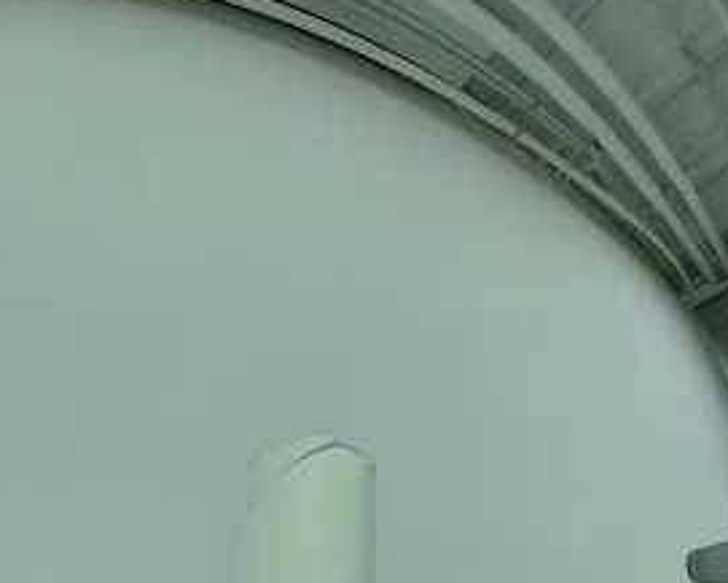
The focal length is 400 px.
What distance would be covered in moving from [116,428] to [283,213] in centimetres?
41.8

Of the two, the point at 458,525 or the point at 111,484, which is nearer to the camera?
the point at 111,484

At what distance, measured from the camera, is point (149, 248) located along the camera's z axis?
0.457 meters

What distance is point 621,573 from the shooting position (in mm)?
615

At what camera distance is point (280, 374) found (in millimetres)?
439

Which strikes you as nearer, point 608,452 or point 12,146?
point 12,146

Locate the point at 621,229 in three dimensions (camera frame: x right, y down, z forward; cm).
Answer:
(167.6, -48.2, 261.3)

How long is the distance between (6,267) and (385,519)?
0.501 metres

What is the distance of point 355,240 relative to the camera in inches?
27.27

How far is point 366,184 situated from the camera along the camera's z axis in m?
0.844

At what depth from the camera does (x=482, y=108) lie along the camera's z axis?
156.2 centimetres

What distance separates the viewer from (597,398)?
919 mm

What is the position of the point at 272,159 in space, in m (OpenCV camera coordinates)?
(-0.152, -0.235, 0.722)

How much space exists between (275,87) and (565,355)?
89.6 cm

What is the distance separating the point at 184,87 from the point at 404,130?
62.8cm

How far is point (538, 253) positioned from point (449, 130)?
0.549 metres

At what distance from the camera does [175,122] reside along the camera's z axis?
2.149ft

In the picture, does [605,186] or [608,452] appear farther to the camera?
[605,186]

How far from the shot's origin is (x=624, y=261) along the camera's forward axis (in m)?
2.122

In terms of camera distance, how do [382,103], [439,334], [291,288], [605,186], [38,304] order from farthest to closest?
[605,186] > [382,103] > [439,334] > [291,288] > [38,304]

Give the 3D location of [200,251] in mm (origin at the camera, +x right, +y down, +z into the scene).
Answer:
(-201, -58, 496)

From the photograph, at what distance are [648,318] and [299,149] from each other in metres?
1.795

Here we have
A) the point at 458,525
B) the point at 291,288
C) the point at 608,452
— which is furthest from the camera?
the point at 608,452
